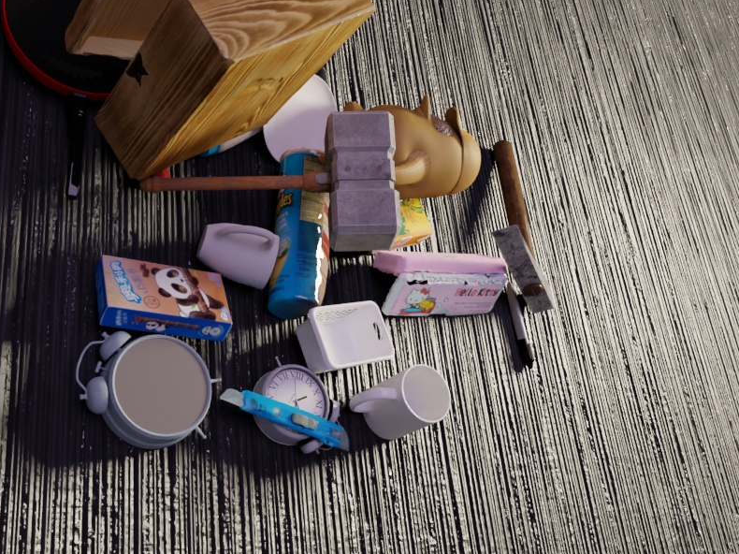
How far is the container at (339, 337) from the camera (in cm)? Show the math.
Opposite edges: (299, 345), (387, 327)
Physical size parallel to the image plane ≈ 11.4 cm
Size in pixels = √((387 - 299)² + (345 - 327)²) = 90 px
Focal length ≈ 860 px
Depth = focal length × physical size / size in pixels = 860 × 11.4 / 90 = 108.9 cm
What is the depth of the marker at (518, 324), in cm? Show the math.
Opposite edges: (507, 283), (529, 367)
Physical size parallel to the image plane ≈ 13.1 cm
Size in pixels = √((529 - 507)² + (367 - 283)²) = 87 px
Depth = focal length × physical size / size in pixels = 860 × 13.1 / 87 = 129.5 cm
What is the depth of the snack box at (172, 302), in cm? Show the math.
Opposite edges: (96, 292), (230, 309)
Physical size parallel to the image plane ≈ 15.8 cm
Size in pixels = √((230 - 96)² + (309 - 292)²) = 135 px
Depth = focal length × physical size / size in pixels = 860 × 15.8 / 135 = 100.7 cm
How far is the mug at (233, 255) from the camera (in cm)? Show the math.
Opposite edges: (201, 238), (275, 262)
Physical size parallel to the image plane ≈ 9.7 cm
Size in pixels = √((275 - 201)² + (262 - 238)²) = 78 px
Depth = focal length × physical size / size in pixels = 860 × 9.7 / 78 = 106.9 cm
